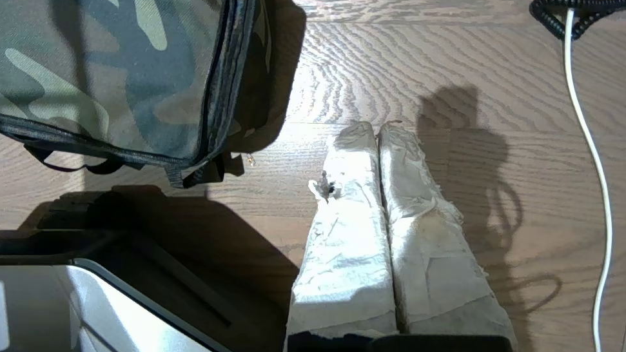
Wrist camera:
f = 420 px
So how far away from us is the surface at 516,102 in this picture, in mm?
The surface at 516,102 sits about 517mm away.
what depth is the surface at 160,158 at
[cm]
Somewhere near 40.1cm.
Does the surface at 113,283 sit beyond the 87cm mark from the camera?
No.
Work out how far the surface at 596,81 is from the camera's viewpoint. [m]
Close to 0.502m.
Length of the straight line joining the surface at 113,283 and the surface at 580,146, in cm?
About 55.4cm apart.
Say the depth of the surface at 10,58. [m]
Close to 0.385m.
